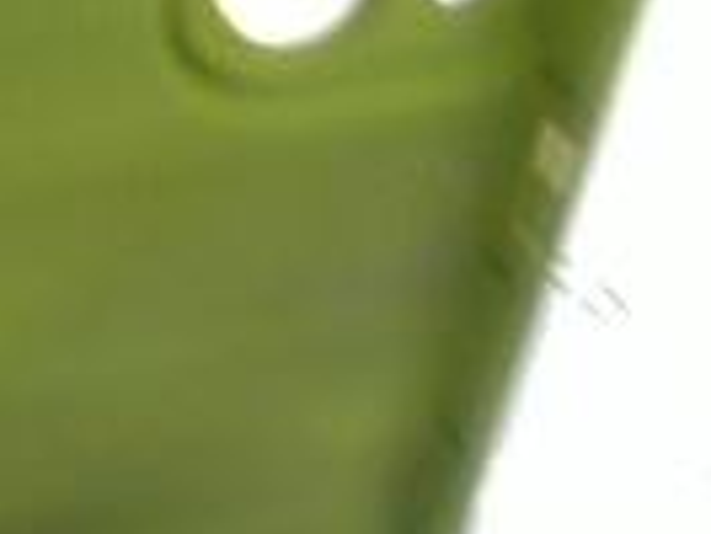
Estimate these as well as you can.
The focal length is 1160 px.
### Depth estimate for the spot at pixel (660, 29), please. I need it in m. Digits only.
0.276

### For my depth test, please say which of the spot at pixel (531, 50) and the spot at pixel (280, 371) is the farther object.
spot at pixel (280, 371)

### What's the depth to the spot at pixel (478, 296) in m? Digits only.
0.135

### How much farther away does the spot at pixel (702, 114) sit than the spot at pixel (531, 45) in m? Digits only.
0.153

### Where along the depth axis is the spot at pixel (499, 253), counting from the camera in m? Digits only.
0.130

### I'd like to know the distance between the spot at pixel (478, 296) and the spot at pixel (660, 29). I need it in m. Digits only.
0.161

